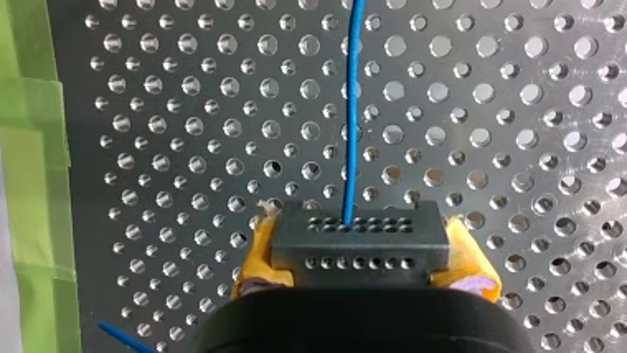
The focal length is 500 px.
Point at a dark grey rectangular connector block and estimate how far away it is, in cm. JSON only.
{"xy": [381, 251], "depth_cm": 11.2}
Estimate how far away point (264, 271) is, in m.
0.113
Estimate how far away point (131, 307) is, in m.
0.285
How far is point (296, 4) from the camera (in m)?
0.227
